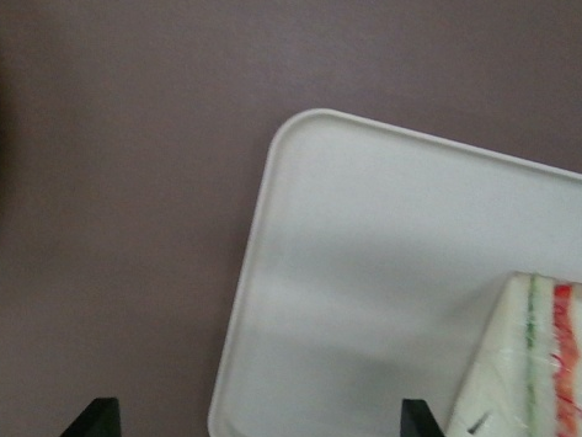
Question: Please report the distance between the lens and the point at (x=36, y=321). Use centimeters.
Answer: 36.9 centimeters.

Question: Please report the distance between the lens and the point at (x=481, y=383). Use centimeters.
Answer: 28.2 centimeters.

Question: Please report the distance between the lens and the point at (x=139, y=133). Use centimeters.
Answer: 33.6 centimeters.

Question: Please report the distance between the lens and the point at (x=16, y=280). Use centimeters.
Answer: 36.6 centimeters.

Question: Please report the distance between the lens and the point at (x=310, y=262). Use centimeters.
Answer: 32.8 centimeters.

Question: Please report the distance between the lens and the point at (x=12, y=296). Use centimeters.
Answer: 36.9 centimeters.

